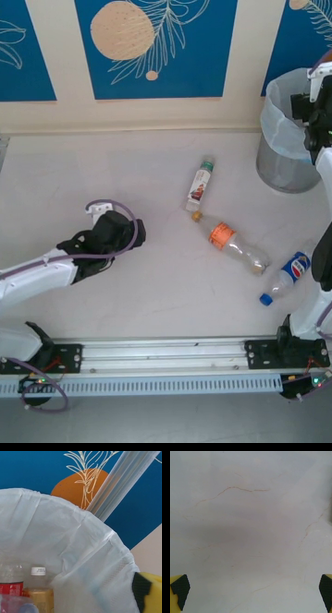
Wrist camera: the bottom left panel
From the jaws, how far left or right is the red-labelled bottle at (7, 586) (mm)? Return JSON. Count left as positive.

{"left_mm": 97}

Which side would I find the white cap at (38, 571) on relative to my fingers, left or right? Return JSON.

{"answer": "left"}

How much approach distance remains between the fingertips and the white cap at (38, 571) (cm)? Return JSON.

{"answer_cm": 17.5}

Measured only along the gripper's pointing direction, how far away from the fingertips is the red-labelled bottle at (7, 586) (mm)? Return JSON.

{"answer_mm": 125}

